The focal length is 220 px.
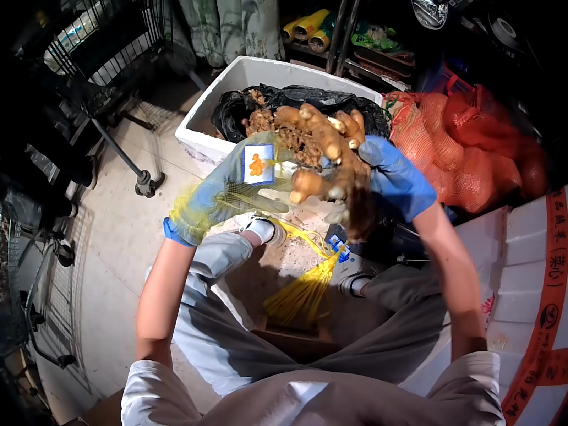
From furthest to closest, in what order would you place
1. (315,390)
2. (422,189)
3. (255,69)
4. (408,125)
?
1. (255,69)
2. (408,125)
3. (422,189)
4. (315,390)

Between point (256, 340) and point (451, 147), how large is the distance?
2.391 feet

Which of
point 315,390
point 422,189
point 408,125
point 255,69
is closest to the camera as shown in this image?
point 315,390

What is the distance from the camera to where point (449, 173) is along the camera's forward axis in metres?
0.506

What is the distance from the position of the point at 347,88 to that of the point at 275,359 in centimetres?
86.4

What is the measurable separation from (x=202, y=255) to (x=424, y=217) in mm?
505

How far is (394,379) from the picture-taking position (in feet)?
1.104

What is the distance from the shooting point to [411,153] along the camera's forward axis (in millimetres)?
502

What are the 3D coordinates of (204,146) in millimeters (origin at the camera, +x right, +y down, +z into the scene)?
(-244, -203, 613)

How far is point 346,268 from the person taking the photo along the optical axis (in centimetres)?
77.7

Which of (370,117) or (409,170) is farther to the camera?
(370,117)

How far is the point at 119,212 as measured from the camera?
0.814m

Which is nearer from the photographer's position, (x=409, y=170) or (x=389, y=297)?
(x=409, y=170)

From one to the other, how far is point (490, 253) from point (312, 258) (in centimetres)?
60.5

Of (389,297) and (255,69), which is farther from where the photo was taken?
(255,69)

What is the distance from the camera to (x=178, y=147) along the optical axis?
937mm

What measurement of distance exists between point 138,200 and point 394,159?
998mm

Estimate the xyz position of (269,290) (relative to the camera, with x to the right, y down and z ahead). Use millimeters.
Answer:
(-56, 283, 761)

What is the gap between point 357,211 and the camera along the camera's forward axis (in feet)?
0.580

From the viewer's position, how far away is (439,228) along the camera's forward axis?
9.51 inches

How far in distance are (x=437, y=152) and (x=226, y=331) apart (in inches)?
28.19

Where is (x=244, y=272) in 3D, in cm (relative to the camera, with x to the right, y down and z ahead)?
(-14.2, 21.2, 75.6)

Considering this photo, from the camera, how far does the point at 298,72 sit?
0.699 meters
